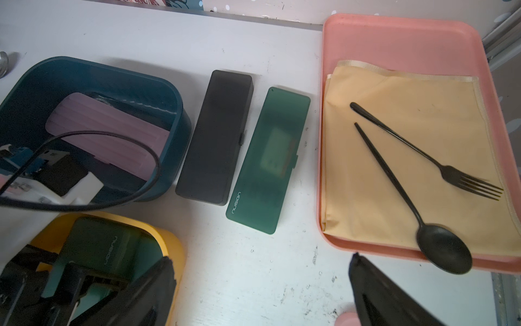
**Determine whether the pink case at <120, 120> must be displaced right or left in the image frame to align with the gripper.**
right

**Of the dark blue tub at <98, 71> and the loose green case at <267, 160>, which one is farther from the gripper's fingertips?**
dark blue tub

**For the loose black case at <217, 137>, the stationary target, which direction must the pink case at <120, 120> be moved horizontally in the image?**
right

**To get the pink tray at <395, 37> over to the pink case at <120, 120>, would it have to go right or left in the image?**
left

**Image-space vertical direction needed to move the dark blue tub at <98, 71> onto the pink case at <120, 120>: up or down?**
down

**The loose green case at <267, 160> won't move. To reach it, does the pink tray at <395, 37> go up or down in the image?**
down

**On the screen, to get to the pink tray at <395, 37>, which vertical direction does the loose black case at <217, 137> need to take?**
up

